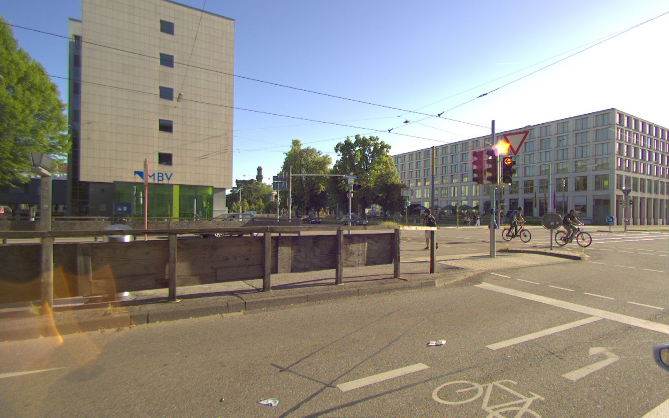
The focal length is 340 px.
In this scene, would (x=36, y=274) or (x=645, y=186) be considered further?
(x=645, y=186)

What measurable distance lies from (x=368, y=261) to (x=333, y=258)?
2.80 feet

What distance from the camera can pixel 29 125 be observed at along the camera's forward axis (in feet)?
82.6

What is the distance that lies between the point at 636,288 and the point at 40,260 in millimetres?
10265

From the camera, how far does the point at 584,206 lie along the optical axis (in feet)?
242

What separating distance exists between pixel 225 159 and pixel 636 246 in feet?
117

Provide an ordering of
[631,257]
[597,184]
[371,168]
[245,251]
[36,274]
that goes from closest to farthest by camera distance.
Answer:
[36,274] → [245,251] → [631,257] → [371,168] → [597,184]

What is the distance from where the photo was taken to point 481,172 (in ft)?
37.2

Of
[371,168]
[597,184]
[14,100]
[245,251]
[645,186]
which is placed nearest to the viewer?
[245,251]

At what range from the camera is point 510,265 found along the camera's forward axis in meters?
9.42

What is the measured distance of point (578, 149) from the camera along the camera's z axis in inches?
2952

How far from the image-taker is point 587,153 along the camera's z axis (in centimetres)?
7321

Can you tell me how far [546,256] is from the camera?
1122 cm

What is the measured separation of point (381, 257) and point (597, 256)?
911 centimetres

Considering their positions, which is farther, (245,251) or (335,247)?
(335,247)

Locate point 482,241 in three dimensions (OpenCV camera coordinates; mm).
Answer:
(7471, 1459, 17592)

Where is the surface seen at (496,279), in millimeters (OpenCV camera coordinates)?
(3514, 1437, 7560)

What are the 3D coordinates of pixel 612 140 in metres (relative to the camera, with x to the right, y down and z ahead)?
(55.98, -13.97, 69.83)

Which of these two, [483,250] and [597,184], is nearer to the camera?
[483,250]

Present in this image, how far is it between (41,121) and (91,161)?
6290 mm

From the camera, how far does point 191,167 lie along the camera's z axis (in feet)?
122

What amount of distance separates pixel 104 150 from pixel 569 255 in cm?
3784

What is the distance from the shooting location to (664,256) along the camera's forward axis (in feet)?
40.1
